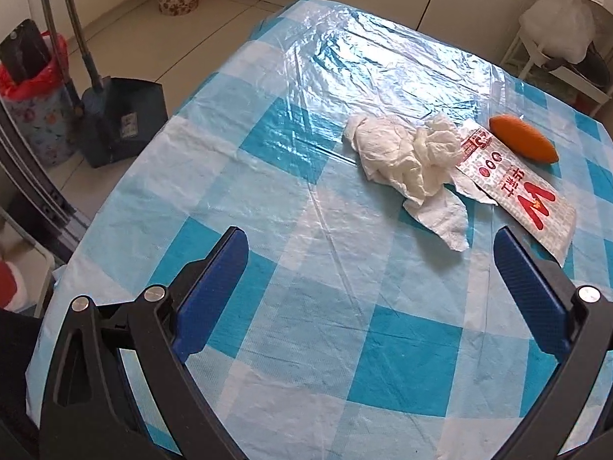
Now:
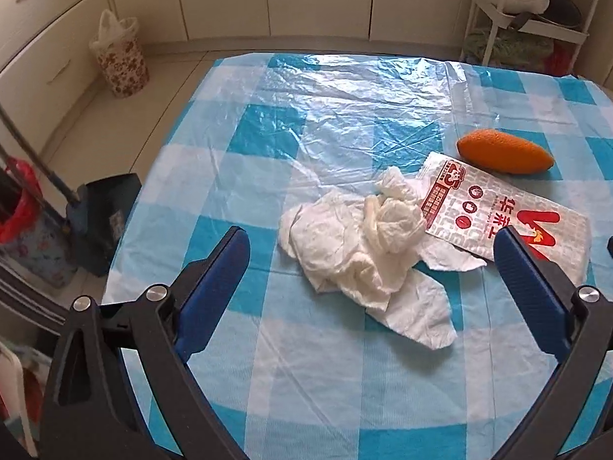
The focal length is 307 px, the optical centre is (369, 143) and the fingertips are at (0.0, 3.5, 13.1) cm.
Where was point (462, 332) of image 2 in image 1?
[471, 249]
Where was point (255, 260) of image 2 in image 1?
[320, 142]
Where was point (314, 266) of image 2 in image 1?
[373, 157]
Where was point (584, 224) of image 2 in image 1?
[573, 213]
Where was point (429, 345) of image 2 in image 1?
[448, 244]
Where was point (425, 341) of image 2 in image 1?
[446, 239]
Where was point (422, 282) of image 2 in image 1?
[450, 197]
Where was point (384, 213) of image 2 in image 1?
[433, 137]
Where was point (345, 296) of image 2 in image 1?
[391, 186]
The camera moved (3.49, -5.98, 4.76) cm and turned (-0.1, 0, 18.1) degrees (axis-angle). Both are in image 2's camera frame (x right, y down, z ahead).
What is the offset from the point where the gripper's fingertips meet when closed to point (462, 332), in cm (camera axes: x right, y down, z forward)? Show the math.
Match in image 1: (471, 249)
Lens distortion: too large to triangulate
Depth by eye ≈ 14.2 cm
Right of the camera ≈ 5.2 cm
Down from the camera ≈ 10.5 cm
Offset = (right, down, depth) - fingertips = (5.2, 10.5, 14.2) - (0.0, 3.5, 13.1) = (5.2, 7.0, 1.1) cm
Would the fingertips close on that exact spot? no
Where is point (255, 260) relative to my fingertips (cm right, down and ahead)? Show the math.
Match in image 1: (320, 142)
Lens distortion: too large to triangulate
Depth by eye ≈ 16.3 cm
Right of the camera ≈ -6.7 cm
Down from the camera ≈ 6.9 cm
Offset = (right, down, depth) - fingertips = (-6.7, 6.9, 16.3) - (0.0, 3.5, 13.1) = (-6.7, 3.4, 3.2) cm
Would the fingertips close on that exact spot? no
